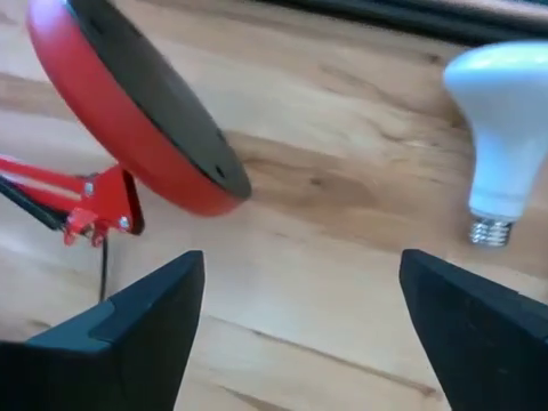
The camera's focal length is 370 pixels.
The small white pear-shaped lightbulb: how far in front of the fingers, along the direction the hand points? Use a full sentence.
Along the tool axis, the small white pear-shaped lightbulb sits beyond the tool tip by 0.107 m.
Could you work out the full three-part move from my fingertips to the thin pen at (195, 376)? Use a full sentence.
I don't see the thin pen anywhere in the frame.
